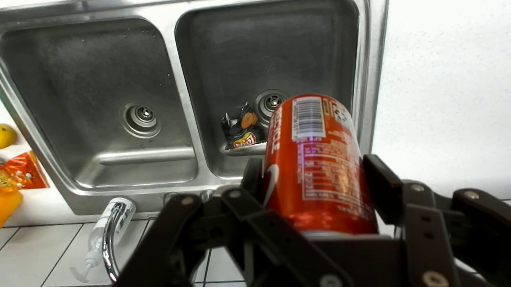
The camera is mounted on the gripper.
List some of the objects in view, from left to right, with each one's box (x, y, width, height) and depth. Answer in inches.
1. metal double sink: [0, 0, 388, 214]; 31.4 in
2. yellow lemon: [0, 124, 17, 25]; 27.1 in
3. orange snack bag: [0, 170, 22, 58]; 30.7 in
4. orange snack bag: [2, 151, 47, 38]; 28.8 in
5. chrome faucet: [102, 198, 34, 84]; 21.8 in
6. black chip bag: [222, 101, 44, 49]; 30.3 in

